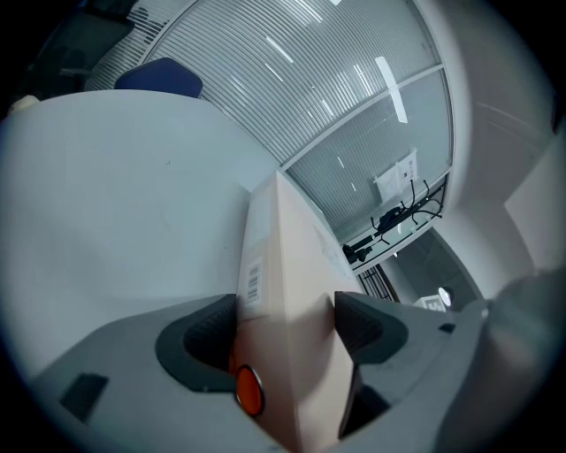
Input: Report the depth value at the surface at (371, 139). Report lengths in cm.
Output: Approx. 68.1cm
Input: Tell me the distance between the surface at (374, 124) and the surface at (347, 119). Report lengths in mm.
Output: Approx. 219mm
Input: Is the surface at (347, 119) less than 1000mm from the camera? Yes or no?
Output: Yes
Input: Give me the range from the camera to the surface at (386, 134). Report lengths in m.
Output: Approx. 0.656m
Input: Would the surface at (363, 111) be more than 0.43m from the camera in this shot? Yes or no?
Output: Yes
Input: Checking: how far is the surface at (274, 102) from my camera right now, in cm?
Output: Approx. 52.4cm
